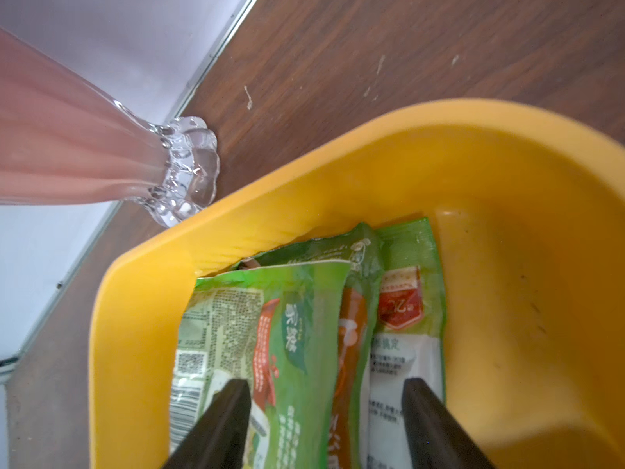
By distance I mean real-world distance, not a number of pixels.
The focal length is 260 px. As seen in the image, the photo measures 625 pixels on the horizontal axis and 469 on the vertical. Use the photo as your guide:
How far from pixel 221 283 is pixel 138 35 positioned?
198mm

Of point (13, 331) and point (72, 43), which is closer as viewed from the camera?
point (72, 43)

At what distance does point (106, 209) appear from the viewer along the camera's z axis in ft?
1.032

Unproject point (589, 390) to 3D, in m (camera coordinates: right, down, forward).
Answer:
(0.094, 0.049, 0.087)

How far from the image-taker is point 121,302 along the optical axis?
15.9cm

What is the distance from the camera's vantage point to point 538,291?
3.82 inches

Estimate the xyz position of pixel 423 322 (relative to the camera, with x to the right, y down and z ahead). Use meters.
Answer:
(0.044, 0.032, 0.103)

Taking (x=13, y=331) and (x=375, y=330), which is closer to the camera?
(x=375, y=330)

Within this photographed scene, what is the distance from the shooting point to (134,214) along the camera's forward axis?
11.09 inches

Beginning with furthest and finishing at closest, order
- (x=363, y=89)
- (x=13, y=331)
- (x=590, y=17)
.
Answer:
(x=13, y=331) > (x=363, y=89) > (x=590, y=17)

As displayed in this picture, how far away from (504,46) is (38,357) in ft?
2.078

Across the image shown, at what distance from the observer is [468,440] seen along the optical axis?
0.064 metres

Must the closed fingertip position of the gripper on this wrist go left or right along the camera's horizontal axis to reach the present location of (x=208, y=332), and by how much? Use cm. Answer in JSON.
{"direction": "left", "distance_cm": 5.8}

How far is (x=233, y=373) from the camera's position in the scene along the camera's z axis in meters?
0.127

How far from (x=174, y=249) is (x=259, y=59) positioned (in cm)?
14.8

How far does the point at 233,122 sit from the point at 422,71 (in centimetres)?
13.8

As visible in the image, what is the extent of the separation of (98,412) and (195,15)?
268 mm

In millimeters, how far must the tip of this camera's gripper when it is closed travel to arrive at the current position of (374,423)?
30

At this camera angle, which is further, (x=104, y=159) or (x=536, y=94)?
(x=104, y=159)

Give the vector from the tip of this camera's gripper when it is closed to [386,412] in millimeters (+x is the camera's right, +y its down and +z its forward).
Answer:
(27, 13, 6)

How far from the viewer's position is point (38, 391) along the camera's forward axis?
0.386 m

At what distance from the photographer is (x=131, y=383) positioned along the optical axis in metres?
0.165

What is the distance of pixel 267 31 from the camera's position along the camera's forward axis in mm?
195

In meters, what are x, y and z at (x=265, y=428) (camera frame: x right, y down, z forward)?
(-0.019, 0.072, 0.104)

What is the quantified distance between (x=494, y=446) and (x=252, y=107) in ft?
0.729

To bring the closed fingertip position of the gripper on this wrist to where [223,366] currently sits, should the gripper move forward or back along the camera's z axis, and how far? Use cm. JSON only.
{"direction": "forward", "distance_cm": 3.9}

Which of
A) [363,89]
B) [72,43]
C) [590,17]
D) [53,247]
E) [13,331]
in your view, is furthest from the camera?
[13,331]
